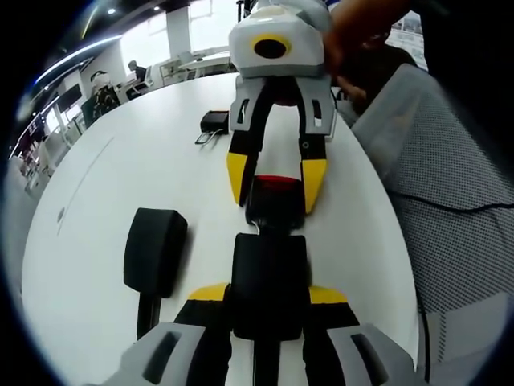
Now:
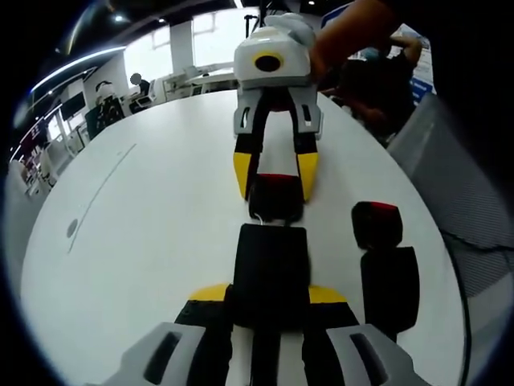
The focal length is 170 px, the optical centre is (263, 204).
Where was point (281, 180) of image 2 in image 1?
moved
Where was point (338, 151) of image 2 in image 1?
[281, 130]
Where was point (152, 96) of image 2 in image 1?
[148, 81]
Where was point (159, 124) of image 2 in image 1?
[135, 115]
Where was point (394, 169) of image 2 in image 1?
[352, 148]
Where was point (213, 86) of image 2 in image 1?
[207, 70]
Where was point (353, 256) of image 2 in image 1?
hidden
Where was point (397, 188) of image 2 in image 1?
[345, 169]
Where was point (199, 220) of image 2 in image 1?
[132, 199]
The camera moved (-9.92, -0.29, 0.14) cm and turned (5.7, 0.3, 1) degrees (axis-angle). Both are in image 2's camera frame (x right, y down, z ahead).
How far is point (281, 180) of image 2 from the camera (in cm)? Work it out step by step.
Same point in image 1: it moved, so can't triangulate
Depth ≈ 16.3 cm
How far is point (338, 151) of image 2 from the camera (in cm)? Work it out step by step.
Same point in image 1: (281, 130)
Lens distortion: too large to triangulate
Depth ≈ 25.3 cm
